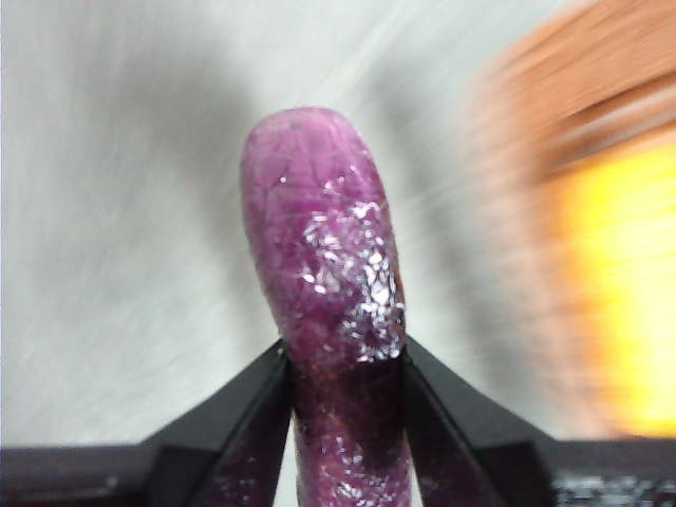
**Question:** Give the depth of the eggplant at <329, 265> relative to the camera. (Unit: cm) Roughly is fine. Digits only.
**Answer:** 10

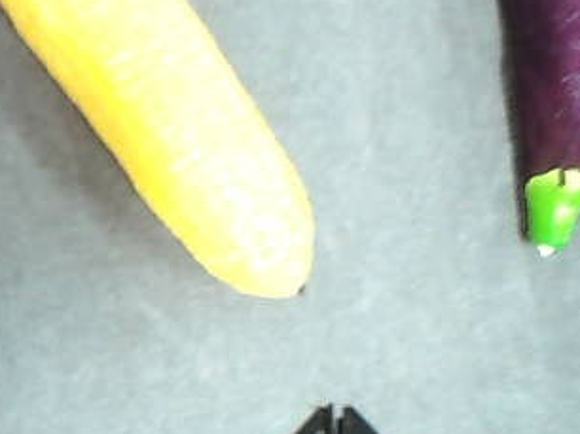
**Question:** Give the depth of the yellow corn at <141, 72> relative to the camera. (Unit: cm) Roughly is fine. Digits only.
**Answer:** 23

